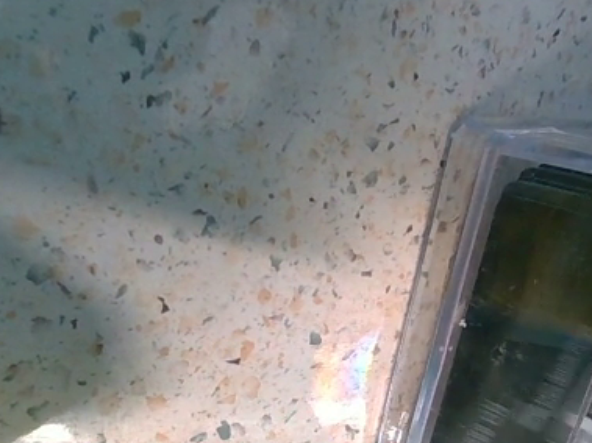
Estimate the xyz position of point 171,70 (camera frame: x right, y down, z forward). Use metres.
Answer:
(-0.018, -0.021, 0.088)

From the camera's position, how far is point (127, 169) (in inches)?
3.51

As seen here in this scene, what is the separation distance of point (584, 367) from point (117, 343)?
0.310 feet

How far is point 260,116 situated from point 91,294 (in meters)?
0.04

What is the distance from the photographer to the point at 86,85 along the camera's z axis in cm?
8.2

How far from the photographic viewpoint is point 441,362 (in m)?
0.14

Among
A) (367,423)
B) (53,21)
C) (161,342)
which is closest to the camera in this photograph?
(53,21)

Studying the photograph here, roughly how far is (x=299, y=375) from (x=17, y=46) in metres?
0.08

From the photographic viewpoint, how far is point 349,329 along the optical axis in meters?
0.13

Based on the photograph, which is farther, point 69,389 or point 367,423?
point 367,423

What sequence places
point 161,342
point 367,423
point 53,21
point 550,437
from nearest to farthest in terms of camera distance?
point 53,21
point 161,342
point 550,437
point 367,423

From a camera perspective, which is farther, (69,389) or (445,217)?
(445,217)

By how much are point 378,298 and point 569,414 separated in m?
0.05

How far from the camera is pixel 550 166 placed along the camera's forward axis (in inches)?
5.00

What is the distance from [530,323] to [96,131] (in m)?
0.10

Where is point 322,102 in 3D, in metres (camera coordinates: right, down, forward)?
(0.005, -0.020, 0.107)

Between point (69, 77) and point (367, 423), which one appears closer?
point (69, 77)

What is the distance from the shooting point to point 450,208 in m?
0.14

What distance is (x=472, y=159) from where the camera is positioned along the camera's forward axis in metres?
0.14

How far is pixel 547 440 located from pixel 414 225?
0.183ft

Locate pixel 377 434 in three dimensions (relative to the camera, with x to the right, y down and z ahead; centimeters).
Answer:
(2.1, 5.6, 15.4)

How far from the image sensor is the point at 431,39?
0.12 metres

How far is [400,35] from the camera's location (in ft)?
0.37
